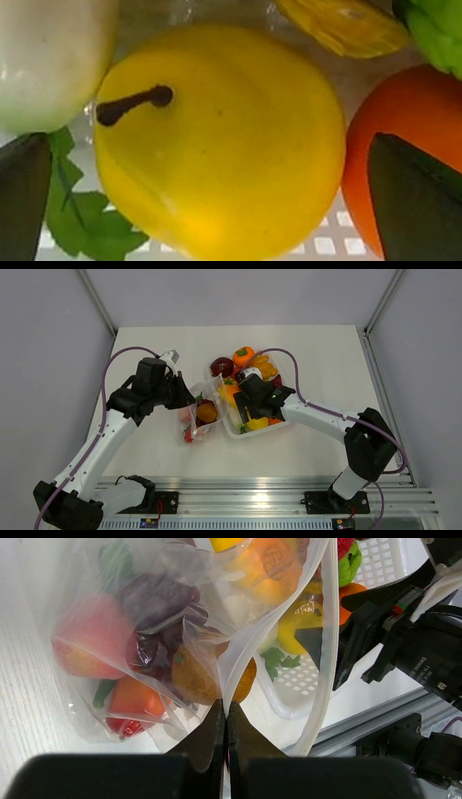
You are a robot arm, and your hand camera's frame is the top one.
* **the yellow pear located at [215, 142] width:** 7.5 cm
